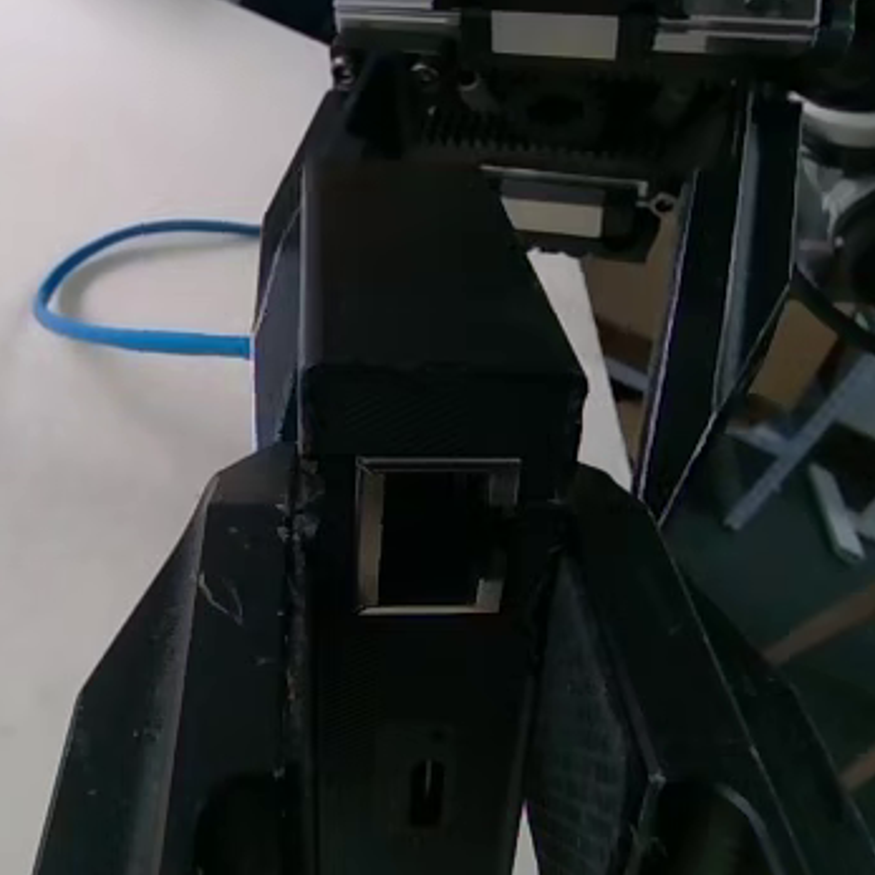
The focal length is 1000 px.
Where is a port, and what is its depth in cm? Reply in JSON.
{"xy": [432, 518], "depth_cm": 7.7}
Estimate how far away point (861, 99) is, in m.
0.24
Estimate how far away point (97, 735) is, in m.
0.06
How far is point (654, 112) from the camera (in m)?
0.14
